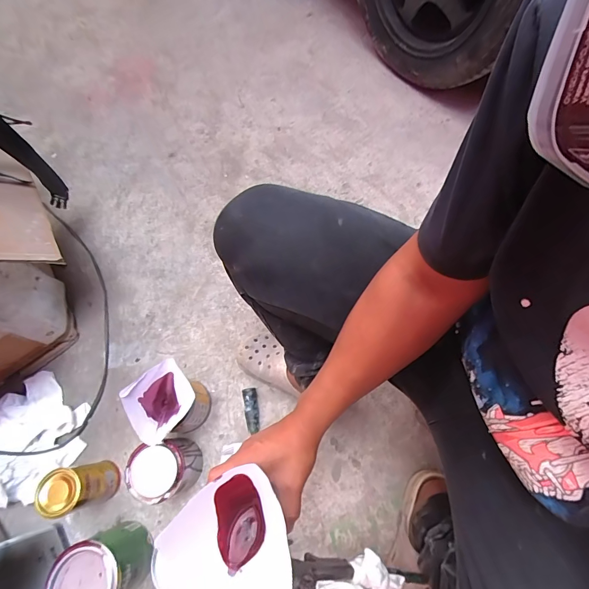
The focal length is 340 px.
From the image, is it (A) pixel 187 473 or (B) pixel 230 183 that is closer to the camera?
(A) pixel 187 473

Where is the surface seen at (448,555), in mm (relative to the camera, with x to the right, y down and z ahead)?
(203, 344, 453)

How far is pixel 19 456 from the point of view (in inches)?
26.07

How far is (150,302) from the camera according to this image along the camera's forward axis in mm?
809

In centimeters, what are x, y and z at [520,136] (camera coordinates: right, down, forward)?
(12.8, -9.0, 19.6)

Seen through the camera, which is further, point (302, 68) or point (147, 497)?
point (302, 68)

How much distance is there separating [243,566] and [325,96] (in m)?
1.122

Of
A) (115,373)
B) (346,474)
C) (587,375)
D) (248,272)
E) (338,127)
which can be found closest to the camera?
(587,375)

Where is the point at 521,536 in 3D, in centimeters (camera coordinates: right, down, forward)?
(19.9, 21.2, 30.1)

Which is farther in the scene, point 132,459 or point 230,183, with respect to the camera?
point 230,183

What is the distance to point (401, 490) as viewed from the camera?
2.137 ft

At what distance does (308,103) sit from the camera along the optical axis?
1021 millimetres

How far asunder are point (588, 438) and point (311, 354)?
35.8cm

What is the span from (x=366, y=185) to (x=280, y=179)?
9.02 inches

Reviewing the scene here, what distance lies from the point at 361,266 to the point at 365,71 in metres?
0.992

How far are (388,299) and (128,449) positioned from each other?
64.9cm

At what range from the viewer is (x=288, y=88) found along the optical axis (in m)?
1.043

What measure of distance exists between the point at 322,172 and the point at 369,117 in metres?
0.257

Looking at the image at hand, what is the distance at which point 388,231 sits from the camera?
404 mm

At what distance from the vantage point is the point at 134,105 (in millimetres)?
1028

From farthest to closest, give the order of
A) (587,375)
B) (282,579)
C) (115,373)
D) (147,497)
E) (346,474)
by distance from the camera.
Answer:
(115,373) > (346,474) > (147,497) > (282,579) > (587,375)

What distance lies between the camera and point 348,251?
393mm

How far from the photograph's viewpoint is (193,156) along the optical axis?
0.963m
